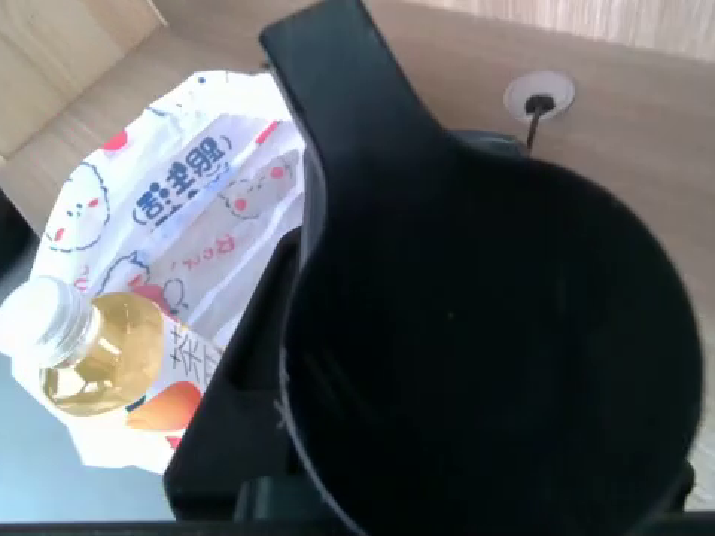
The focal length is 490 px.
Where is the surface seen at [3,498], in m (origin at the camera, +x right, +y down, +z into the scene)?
(-0.892, 0.582, 1.193)

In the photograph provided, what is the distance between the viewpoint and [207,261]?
0.429 meters

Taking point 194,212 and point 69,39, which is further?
point 69,39

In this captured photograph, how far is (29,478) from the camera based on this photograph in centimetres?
120.6

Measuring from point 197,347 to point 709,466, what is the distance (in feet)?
0.948

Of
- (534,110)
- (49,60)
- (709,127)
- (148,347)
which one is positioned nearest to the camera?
(148,347)

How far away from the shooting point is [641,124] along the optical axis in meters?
0.378

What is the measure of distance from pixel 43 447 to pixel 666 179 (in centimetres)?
148.1

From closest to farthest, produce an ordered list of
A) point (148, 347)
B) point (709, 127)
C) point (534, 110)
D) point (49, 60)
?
point (148, 347) → point (709, 127) → point (534, 110) → point (49, 60)

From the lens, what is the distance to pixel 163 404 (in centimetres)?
25.3

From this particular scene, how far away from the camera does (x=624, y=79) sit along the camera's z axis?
1.330 feet

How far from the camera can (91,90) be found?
0.682 m

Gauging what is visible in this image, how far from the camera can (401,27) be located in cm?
54.0

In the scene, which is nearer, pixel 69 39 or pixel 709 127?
pixel 709 127

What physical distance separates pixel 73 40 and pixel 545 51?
0.607 meters

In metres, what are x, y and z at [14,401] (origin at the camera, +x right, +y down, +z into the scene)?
(-0.993, 0.386, 1.369)

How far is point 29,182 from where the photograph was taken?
0.603 m

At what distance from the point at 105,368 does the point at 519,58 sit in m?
0.431

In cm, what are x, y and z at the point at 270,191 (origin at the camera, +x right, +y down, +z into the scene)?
(-8.1, -7.2, 45.2)

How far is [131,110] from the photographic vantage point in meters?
0.620

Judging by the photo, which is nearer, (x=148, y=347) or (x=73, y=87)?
(x=148, y=347)

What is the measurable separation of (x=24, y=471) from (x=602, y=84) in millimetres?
1502

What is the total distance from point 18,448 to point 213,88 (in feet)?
4.371
